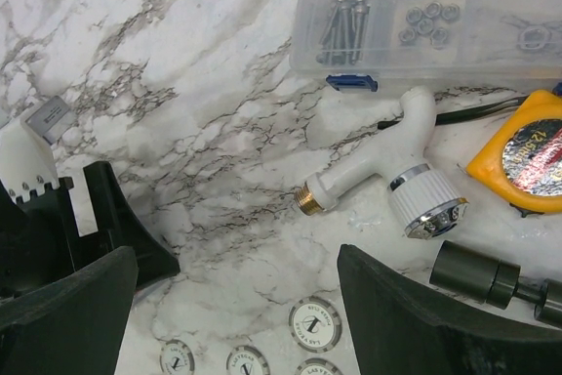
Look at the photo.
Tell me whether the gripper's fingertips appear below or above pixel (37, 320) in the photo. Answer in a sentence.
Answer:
The gripper's fingertips appear above pixel (37, 320) in the photo.
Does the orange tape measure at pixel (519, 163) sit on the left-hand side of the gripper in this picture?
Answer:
no
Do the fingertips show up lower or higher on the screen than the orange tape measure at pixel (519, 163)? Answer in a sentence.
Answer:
The fingertips are lower in the image.
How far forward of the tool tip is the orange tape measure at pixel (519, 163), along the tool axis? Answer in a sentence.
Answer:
Looking down the gripper's axis, the fingertips are behind the orange tape measure at pixel (519, 163) by 6.4 cm.
